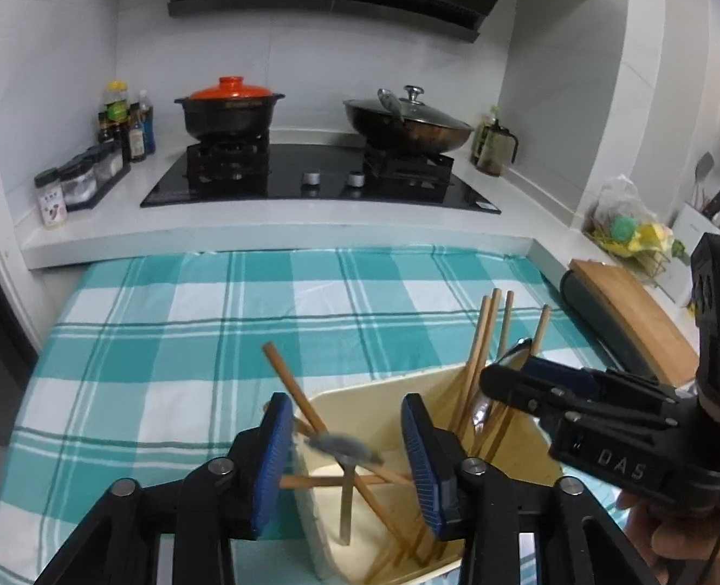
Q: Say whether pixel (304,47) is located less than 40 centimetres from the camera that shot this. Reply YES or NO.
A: NO
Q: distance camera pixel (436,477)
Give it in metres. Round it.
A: I'd estimate 0.07 metres.
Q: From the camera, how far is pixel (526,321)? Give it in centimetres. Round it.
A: Estimated at 50 centimetres.
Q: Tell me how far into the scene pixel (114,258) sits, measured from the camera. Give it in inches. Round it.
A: Roughly 18 inches.
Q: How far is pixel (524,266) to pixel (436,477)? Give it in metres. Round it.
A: 0.66 metres or so.
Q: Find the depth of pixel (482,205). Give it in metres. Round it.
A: The camera is 0.71 metres from pixel (482,205).
